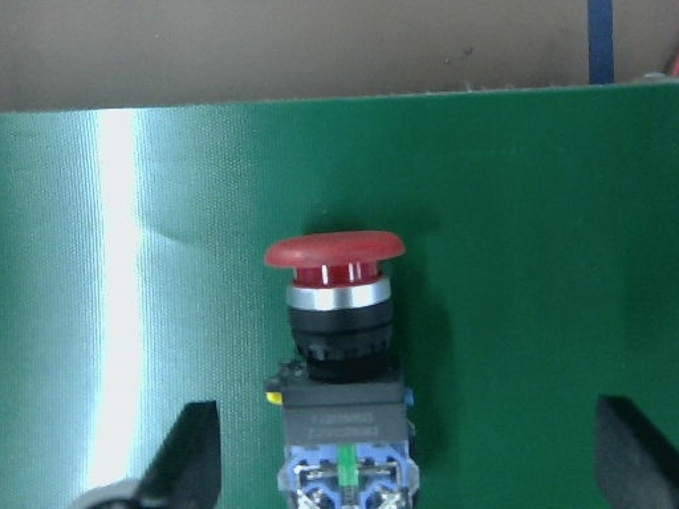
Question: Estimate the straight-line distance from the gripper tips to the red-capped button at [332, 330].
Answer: 1.2 inches

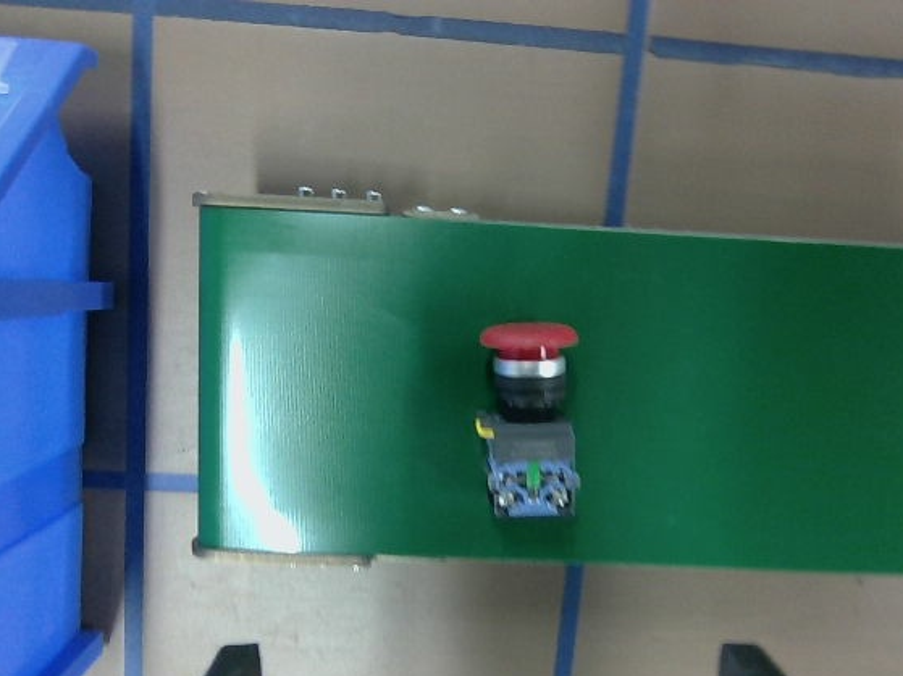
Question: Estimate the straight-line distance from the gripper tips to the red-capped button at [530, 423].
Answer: 6.4 inches

